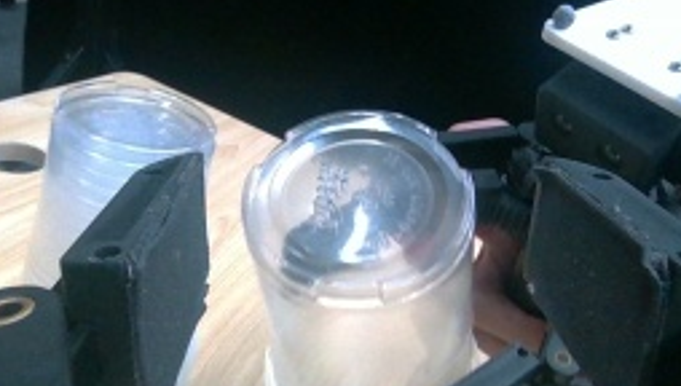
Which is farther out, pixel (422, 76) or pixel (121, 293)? pixel (422, 76)
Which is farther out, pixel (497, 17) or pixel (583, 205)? pixel (497, 17)
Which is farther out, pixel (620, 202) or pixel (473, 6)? pixel (473, 6)
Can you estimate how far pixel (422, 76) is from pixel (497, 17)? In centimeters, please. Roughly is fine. 17 centimetres
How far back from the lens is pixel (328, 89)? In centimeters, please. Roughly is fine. 120 centimetres
